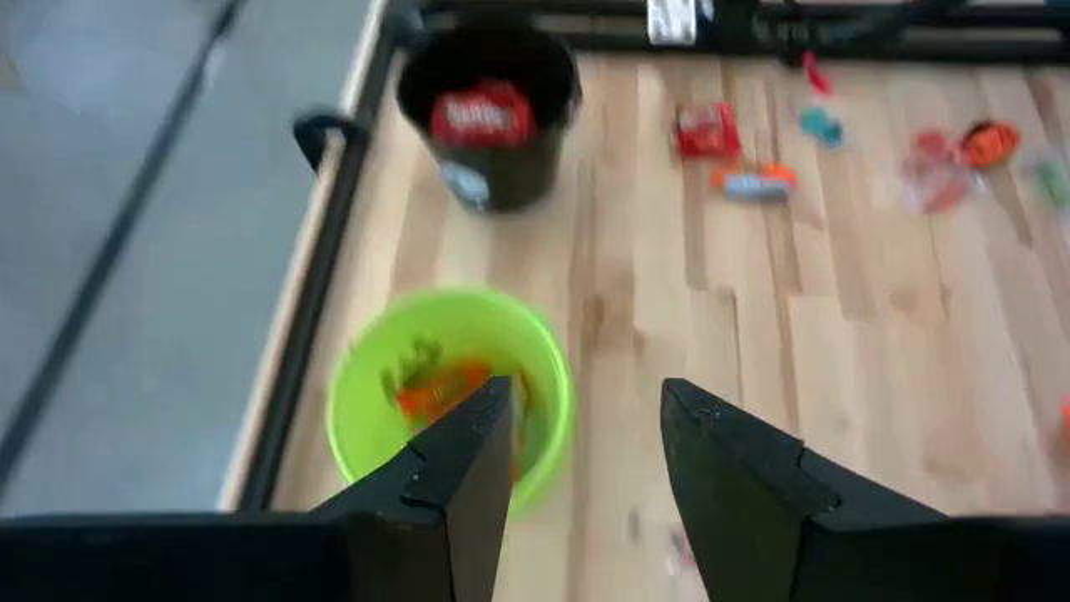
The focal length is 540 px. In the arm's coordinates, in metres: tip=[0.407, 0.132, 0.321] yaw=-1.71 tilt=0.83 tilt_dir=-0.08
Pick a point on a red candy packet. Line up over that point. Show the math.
Red candy packet: pixel (480, 116)
Going straight down, the gripper lands at: (586, 533)
Offset right in the image ≈ -0.079 m
Offset up in the image ≈ 0.336 m
Image right, in the arm's axes = (cos(yaw), sin(yaw)) = (cos(-1.71), sin(-1.71)) = (-0.139, -0.990)
Image up, in the arm's axes = (-sin(yaw), cos(yaw)) = (0.990, -0.139)
Move = offset right × image right + offset up × image up = -0.079 × (-0.139, -0.990) + 0.336 × (0.990, -0.139) = (0.344, 0.032) m
New position = tip + move = (0.407, 0.132) + (0.344, 0.032) = (0.751, 0.164) m
Length of the move = √(0.344² + 0.032²) = 0.345 m
Lined up to begin with (within 0.02 m)? 0.345 ≥ 0.02, so no
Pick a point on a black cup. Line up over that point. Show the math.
Black cup: pixel (499, 178)
Going straight down, the gripper lands at: (586, 533)
Offset right in the image ≈ -0.062 m
Offset up in the image ≈ 0.266 m
Image right, in the arm's axes = (cos(yaw), sin(yaw)) = (cos(-1.71), sin(-1.71)) = (-0.139, -0.990)
Image up, in the arm's axes = (-sin(yaw), cos(yaw)) = (0.990, -0.139)
Move = offset right × image right + offset up × image up = -0.062 × (-0.139, -0.990) + 0.266 × (0.990, -0.139) = (0.272, 0.024) m
New position = tip + move = (0.407, 0.132) + (0.272, 0.024) = (0.679, 0.156) m
Length of the move = √(0.272² + 0.024²) = 0.273 m
Lined up to begin with (within 0.02 m)? 0.273 ≥ 0.02, so no
